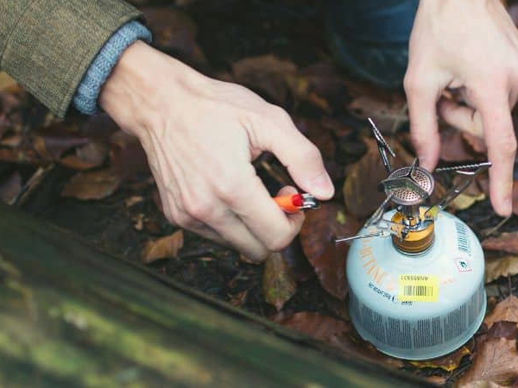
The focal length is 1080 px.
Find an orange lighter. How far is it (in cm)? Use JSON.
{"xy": [296, 203], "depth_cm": 84.2}
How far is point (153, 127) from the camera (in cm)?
84.7
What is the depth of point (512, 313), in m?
0.985
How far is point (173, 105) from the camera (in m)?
0.837
